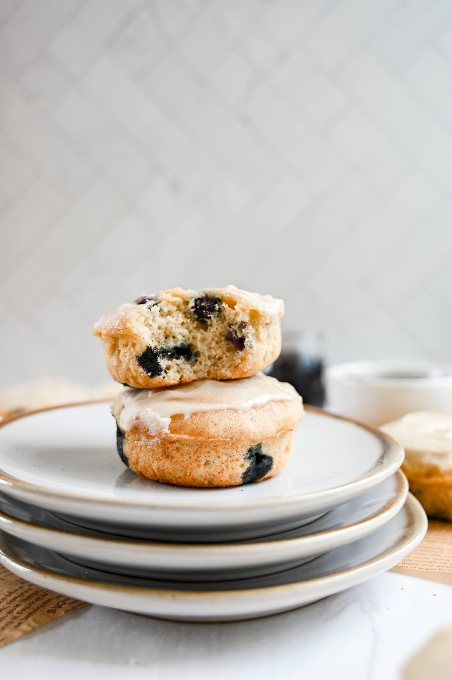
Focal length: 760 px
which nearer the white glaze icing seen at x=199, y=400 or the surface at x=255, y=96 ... the white glaze icing seen at x=199, y=400
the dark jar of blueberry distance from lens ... 18.3 inches
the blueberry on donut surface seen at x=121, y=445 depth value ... 11.6 inches
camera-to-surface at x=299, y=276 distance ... 23.9 inches
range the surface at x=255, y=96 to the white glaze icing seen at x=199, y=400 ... 15.2 inches
